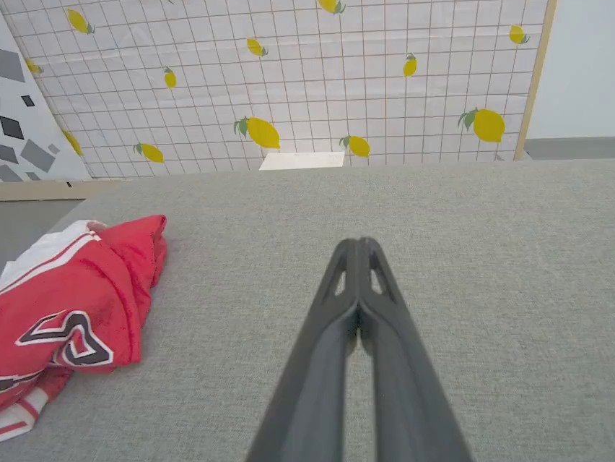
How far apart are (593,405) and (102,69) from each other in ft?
3.643

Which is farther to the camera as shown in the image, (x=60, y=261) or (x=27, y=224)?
(x=27, y=224)

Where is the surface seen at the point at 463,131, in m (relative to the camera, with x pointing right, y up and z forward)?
(0.404, 0.257, 0.866)

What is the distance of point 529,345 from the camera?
0.212 metres

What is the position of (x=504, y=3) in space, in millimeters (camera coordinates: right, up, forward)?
(413, 480, 679)

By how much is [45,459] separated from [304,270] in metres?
0.199

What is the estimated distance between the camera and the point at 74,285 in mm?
257

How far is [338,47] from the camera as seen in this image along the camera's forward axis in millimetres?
791

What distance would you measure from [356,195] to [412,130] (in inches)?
23.46

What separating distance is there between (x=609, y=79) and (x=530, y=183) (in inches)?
35.28

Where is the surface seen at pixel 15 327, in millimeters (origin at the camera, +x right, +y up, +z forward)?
(-173, -57, 221)

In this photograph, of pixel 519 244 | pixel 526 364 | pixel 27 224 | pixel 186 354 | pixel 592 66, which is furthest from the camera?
pixel 27 224

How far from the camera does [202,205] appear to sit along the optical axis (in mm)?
405

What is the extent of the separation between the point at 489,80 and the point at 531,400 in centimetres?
80.3

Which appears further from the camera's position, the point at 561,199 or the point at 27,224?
the point at 27,224

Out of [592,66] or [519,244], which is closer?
[519,244]

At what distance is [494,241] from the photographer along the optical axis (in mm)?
287

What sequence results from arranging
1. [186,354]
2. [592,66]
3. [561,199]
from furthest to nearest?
[592,66] > [561,199] > [186,354]

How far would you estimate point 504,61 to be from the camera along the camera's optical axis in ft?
2.448

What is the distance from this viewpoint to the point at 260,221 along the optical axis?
1.175 feet

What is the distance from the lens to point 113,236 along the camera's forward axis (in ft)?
1.022

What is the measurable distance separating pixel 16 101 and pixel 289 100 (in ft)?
2.468

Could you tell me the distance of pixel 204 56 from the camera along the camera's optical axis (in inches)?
33.47
